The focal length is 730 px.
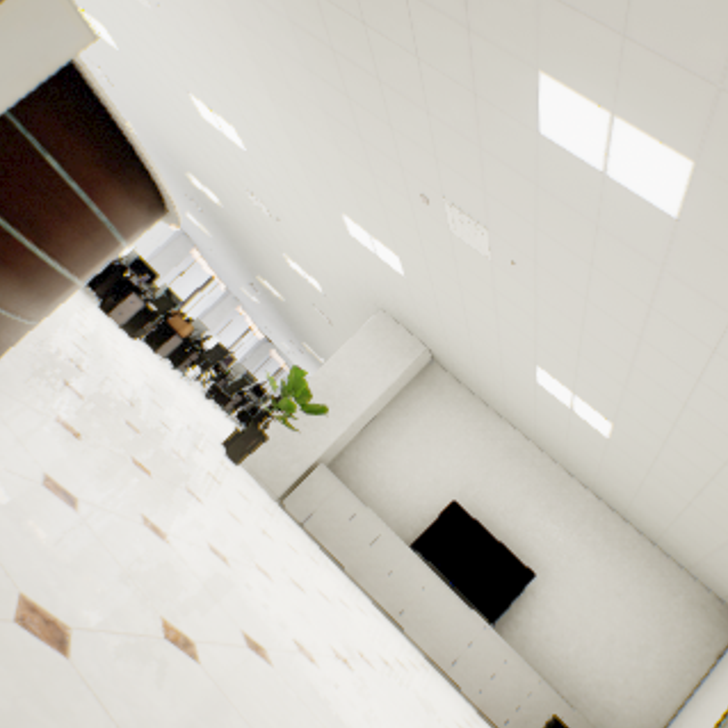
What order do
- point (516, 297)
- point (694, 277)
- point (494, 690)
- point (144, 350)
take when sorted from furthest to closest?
point (144, 350)
point (494, 690)
point (516, 297)
point (694, 277)

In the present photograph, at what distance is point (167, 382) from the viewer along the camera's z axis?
482 inches

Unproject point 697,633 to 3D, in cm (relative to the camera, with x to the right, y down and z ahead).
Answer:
(412, 331, 862)

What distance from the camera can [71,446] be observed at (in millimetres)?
3569

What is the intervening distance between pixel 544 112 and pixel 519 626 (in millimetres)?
7013

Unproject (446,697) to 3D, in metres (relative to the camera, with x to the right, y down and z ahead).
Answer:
(0.85, 3.31, 7.20)

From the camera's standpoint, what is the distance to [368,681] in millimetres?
4617

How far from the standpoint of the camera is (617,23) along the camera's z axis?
3.14 m

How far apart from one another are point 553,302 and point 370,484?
5106mm

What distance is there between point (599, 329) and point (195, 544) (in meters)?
3.44

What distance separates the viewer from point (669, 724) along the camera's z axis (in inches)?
326

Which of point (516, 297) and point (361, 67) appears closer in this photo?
point (361, 67)

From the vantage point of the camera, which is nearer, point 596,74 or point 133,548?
point 133,548

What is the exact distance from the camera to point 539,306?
620 cm

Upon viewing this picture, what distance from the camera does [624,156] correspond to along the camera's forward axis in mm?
3781

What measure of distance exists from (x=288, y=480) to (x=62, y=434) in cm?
667

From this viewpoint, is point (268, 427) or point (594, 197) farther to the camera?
point (268, 427)

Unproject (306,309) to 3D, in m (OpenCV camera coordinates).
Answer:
(-1.19, -1.22, 16.50)

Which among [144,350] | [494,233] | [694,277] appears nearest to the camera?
[694,277]

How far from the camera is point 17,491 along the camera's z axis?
8.14 ft

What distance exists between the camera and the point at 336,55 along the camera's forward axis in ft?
18.4

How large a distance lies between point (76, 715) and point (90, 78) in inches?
76.2

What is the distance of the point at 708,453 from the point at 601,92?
345cm
